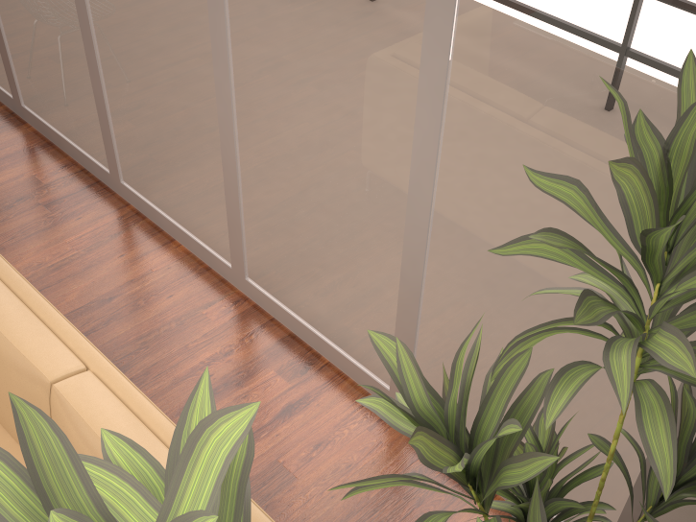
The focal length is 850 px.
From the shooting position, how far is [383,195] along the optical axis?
9.44 feet

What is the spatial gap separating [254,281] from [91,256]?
90 cm

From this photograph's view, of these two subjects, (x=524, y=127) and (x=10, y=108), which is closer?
(x=524, y=127)

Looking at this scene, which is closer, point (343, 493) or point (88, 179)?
point (343, 493)

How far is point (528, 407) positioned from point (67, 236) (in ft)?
10.1

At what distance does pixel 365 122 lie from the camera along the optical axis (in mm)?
2782

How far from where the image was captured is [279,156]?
3242 mm

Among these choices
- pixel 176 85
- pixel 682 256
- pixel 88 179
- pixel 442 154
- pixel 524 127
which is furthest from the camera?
pixel 88 179

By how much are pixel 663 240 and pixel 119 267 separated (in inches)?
124

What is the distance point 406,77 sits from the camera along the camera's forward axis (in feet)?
8.38

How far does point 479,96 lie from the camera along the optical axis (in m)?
2.37

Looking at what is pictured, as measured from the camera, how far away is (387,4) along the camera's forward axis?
2.49 m

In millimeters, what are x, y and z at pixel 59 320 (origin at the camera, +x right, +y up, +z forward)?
(-920, -192, 2693)

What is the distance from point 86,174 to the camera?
4.70 metres

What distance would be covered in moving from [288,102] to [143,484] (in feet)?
6.92

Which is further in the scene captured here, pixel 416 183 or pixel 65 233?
pixel 65 233

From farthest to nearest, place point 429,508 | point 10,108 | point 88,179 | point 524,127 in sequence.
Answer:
1. point 10,108
2. point 88,179
3. point 429,508
4. point 524,127

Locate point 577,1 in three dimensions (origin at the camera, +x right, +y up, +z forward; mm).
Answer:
(534, 600, 2027)

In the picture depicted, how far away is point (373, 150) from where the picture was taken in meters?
2.81

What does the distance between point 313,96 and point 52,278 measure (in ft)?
5.97

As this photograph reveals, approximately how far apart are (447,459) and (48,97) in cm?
369

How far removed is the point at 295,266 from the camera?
11.5 ft

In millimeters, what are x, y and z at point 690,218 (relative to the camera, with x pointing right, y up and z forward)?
(622, 77, 1549)
